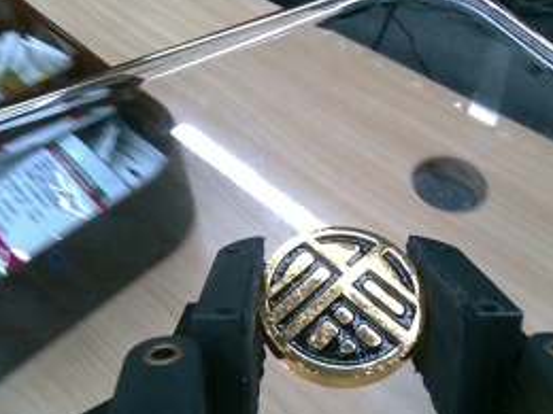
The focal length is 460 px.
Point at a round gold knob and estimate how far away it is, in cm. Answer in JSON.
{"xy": [341, 311], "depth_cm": 8.8}
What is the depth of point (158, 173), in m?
0.224
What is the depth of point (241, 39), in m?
0.392
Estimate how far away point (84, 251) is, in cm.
21.7
